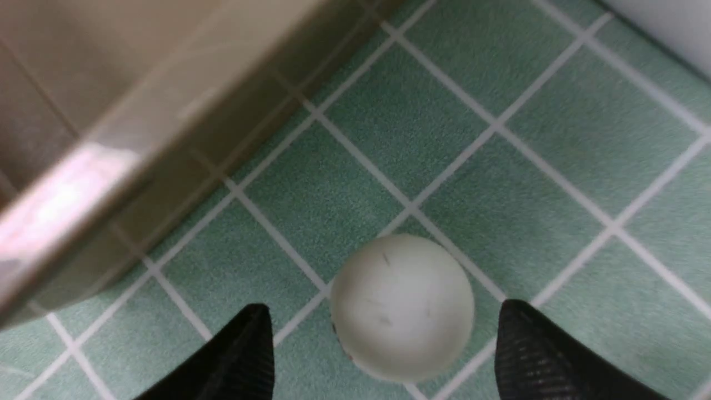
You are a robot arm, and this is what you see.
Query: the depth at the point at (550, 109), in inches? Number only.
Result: 6.6
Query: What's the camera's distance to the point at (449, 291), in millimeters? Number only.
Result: 135
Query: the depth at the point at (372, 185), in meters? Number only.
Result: 0.171
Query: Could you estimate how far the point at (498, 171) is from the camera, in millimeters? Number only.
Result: 166
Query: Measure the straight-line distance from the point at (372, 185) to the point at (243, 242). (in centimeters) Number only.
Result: 4.9
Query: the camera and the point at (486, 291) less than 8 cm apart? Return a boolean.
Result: false
